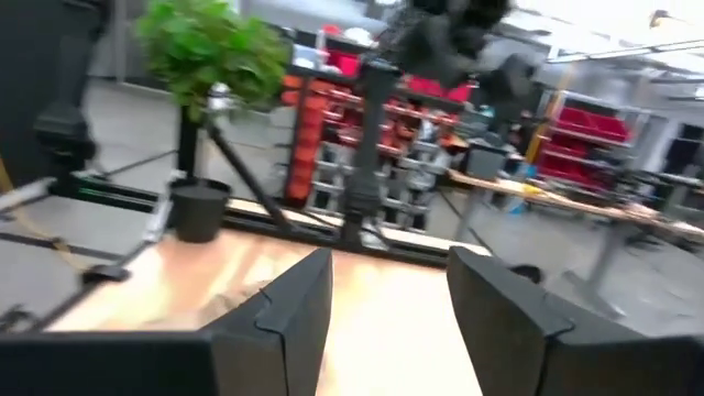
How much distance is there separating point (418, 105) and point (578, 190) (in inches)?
55.74

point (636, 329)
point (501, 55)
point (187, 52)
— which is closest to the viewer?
point (501, 55)

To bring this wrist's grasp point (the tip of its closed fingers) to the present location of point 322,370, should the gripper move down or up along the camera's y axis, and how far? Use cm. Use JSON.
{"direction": "down", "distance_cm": 19.8}

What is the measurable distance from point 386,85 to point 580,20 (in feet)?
16.52

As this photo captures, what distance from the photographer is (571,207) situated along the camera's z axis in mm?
2366

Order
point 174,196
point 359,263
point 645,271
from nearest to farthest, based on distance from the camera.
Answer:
point 174,196, point 359,263, point 645,271

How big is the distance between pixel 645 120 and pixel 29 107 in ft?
20.90

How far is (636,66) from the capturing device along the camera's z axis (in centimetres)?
459.8

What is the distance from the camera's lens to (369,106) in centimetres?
73.3

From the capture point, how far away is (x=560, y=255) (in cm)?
339.0

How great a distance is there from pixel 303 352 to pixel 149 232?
701 mm

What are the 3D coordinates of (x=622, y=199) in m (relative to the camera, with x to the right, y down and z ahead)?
(2.076, -0.006, 2.712)

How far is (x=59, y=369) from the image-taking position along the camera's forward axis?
1.37 inches

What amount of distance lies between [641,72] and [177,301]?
603.1cm

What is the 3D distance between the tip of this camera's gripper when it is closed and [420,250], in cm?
74.7

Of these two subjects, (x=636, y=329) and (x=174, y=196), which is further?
(x=636, y=329)

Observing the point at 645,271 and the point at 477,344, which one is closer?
the point at 477,344

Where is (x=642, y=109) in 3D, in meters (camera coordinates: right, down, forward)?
(3.859, -1.215, 4.672)

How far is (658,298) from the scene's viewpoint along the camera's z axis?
3.00 metres

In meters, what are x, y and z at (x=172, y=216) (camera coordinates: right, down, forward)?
(-0.349, 0.030, 0.676)

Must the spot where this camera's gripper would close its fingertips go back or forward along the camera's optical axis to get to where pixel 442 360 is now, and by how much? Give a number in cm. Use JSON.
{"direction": "forward", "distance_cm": 40.5}

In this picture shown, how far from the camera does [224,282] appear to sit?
22.92 inches

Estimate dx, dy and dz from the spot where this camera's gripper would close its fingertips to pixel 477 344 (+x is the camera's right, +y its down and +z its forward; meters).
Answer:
(0.019, 0.016, -0.025)

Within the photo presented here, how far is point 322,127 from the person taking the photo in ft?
8.51

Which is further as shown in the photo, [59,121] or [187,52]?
[59,121]

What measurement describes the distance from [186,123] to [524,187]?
2310 mm

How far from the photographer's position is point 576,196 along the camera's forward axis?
8.351ft
